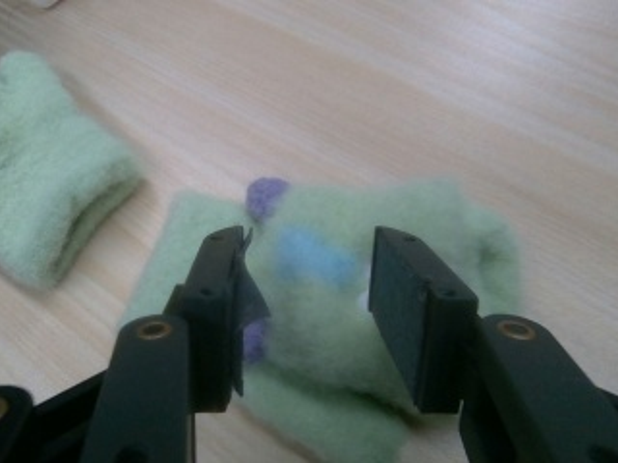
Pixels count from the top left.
the spot at column 76, row 299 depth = 6 inches
depth reading for the spot at column 53, row 209 = 5 inches
the spot at column 387, row 386 vs the spot at column 589, row 342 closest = The spot at column 387, row 386
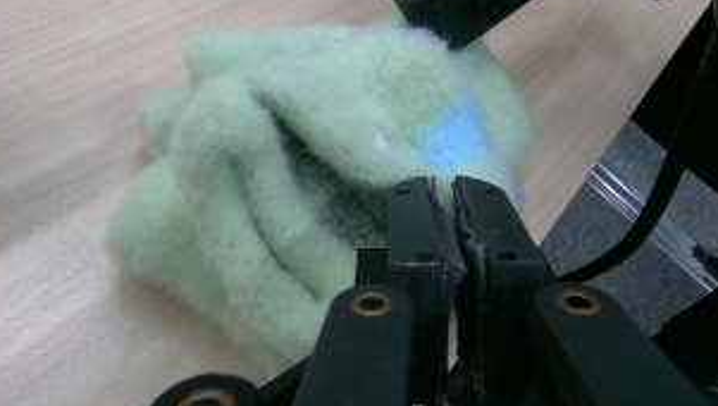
the plush toy located at column 289, row 173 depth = 5 inches
depth reading for the spot at column 323, row 297 = 4 inches
the spot at column 44, row 261 vs the spot at column 566, row 56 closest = The spot at column 44, row 261
